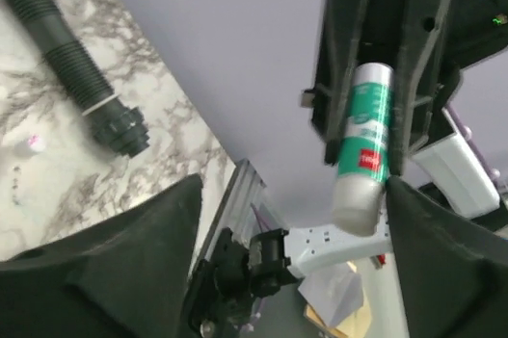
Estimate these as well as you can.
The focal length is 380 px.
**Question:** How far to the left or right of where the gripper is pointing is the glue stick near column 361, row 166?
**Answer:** 1.0 inches to the right

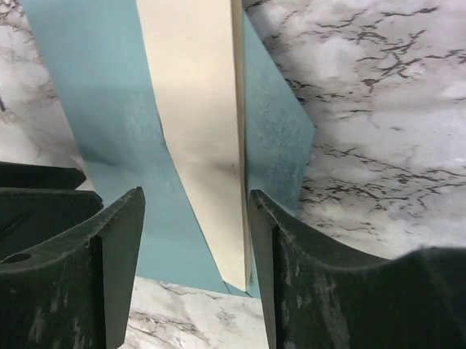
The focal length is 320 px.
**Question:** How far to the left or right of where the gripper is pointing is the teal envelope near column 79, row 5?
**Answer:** 2.7 inches to the left

